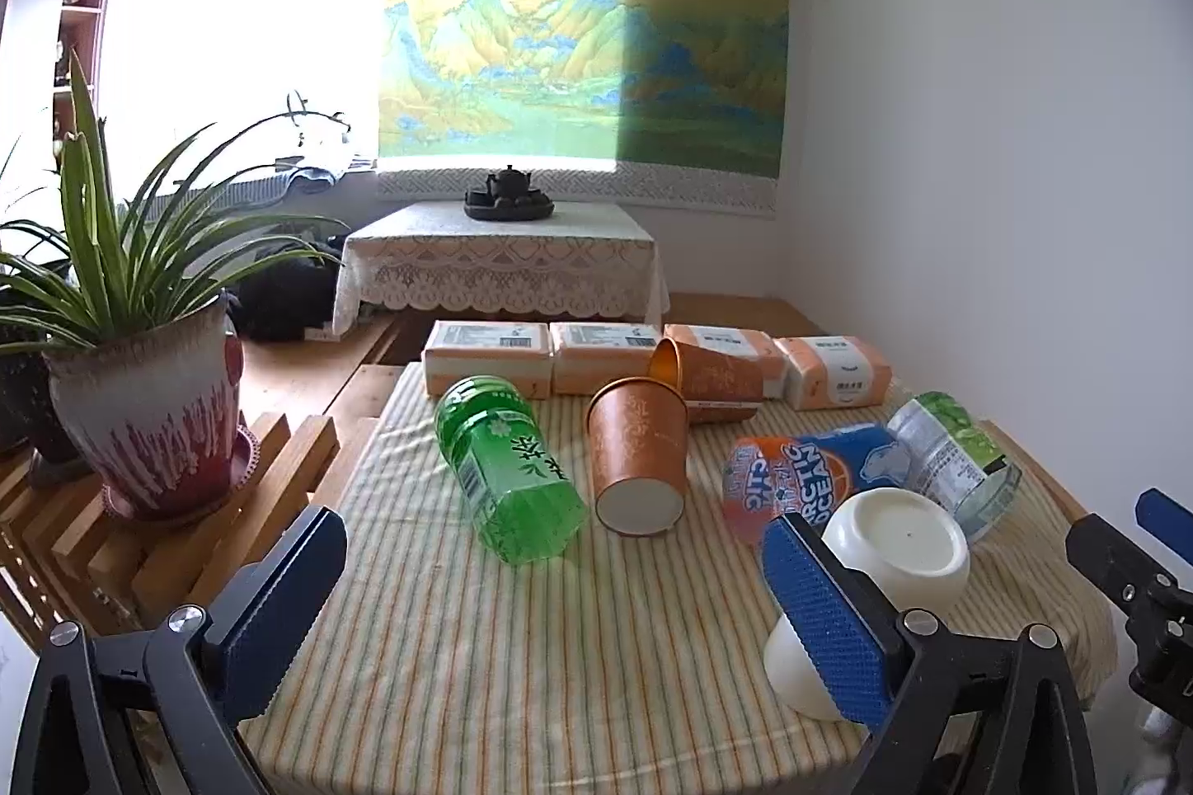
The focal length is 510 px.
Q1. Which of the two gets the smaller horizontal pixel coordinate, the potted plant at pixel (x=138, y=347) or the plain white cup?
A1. The potted plant

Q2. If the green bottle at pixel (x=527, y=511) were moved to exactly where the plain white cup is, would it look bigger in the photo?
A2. Yes

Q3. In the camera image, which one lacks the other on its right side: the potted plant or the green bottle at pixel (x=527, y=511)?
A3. The green bottle

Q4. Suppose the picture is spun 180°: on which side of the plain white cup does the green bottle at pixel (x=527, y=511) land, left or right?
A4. Right

